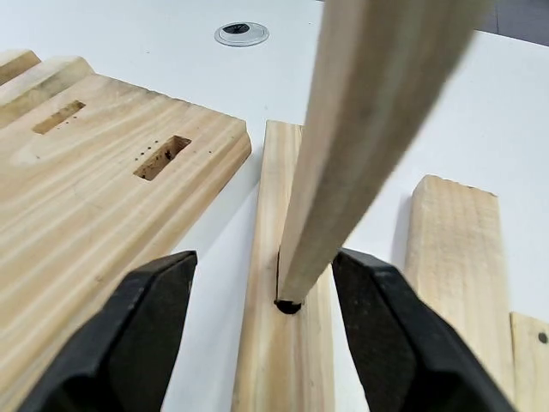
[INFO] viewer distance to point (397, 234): 16 cm
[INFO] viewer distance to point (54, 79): 21 cm
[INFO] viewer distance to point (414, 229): 15 cm
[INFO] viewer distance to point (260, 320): 11 cm
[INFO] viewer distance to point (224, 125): 18 cm
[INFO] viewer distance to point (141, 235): 13 cm
